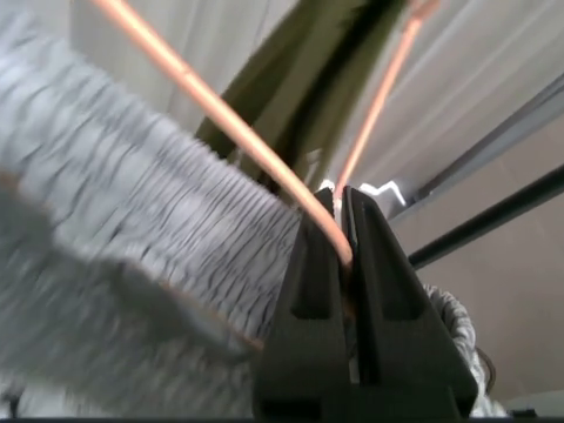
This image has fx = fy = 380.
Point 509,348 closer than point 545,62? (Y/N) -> N
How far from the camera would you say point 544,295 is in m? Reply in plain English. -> It's roughly 1.18 m from the lens.
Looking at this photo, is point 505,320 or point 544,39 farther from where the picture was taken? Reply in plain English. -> The farther one is point 505,320.
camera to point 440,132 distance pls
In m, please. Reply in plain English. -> 1.32 m, roughly.
